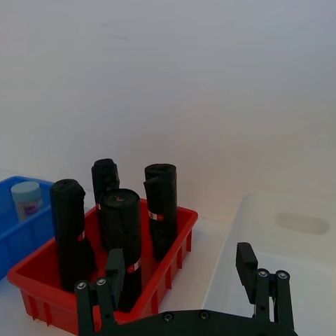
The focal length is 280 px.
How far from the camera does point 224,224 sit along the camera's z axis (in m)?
0.564

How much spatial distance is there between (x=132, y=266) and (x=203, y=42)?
0.372 metres

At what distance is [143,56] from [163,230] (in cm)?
32.3

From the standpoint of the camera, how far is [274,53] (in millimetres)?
425

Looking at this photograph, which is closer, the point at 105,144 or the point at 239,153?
the point at 239,153

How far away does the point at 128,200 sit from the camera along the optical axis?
1.051 ft

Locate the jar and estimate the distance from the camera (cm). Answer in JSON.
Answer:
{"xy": [25, 199], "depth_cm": 51.3}

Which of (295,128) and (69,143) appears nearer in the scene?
(295,128)

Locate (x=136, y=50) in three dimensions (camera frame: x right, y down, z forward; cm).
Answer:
(-5.8, -22.2, 51.9)

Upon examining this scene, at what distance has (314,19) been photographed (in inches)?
15.36

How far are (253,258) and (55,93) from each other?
0.610m

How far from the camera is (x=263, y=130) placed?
1.550 ft

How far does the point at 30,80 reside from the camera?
64.7 centimetres

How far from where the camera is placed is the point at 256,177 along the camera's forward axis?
507 mm

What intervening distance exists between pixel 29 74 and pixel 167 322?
0.681m

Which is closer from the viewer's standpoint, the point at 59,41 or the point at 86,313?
the point at 86,313

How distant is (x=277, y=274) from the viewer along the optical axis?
140 millimetres

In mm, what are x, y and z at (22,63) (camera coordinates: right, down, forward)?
(-335, -242, 638)
